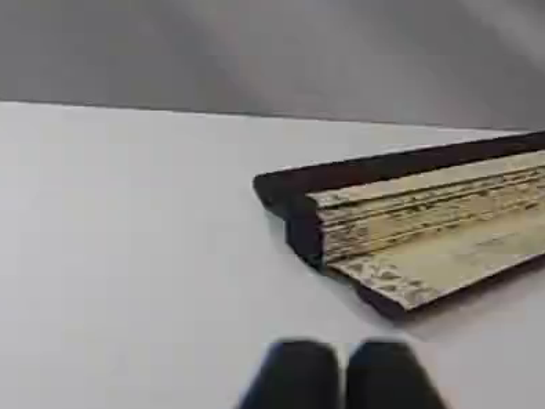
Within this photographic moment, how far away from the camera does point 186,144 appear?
67.1 cm

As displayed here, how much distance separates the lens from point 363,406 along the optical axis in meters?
0.100

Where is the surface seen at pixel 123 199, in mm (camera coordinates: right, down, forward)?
(-72, -3, 613)

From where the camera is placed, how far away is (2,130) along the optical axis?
26.76 inches

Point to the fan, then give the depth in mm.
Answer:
[508,205], 603 mm

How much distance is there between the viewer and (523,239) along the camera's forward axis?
1.904 ft

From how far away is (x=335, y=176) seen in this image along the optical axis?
0.618m

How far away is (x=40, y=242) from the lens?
0.574 meters

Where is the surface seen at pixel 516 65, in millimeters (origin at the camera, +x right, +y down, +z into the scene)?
(312, -177, 1568)

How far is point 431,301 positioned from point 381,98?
1.076m

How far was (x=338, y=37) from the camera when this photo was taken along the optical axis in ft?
5.124

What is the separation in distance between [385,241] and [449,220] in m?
0.037

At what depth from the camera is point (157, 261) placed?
56.0 cm

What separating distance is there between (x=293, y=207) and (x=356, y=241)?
0.033 m

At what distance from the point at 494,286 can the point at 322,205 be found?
8.5 centimetres
